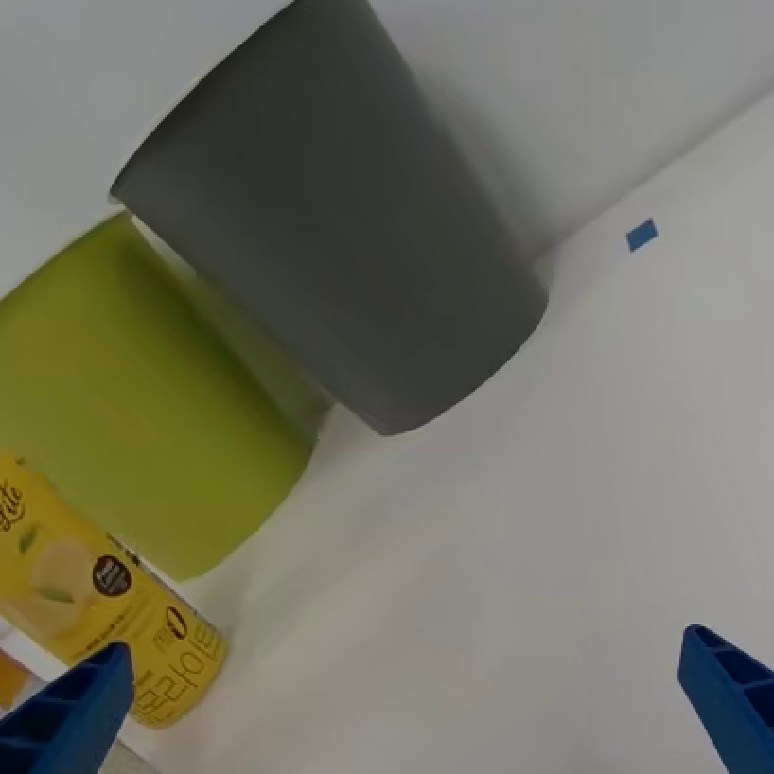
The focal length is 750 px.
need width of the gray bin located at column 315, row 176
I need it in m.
Approx. 0.161 metres
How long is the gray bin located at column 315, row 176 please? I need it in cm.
Approx. 22.7 centimetres
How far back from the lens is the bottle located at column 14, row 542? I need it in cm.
Approx. 35.0 centimetres
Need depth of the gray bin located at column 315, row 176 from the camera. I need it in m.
Approx. 0.402 metres
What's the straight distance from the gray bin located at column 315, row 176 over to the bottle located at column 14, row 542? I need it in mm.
Approx. 241 millimetres
